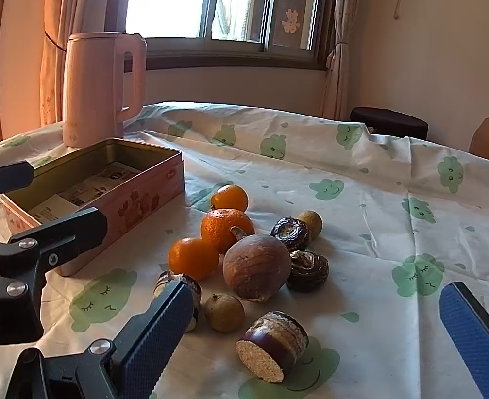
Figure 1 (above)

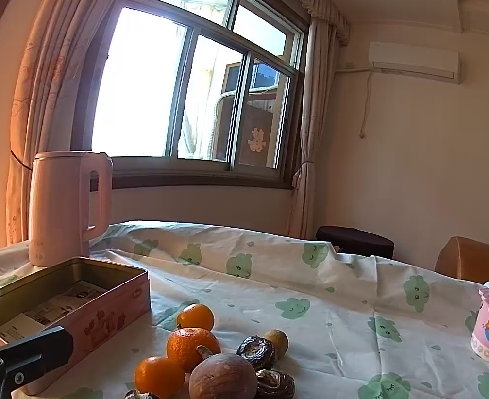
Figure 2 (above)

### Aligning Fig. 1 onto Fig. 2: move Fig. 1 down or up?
Down

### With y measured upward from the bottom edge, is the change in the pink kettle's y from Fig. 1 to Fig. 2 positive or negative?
Negative

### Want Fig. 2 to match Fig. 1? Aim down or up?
Down

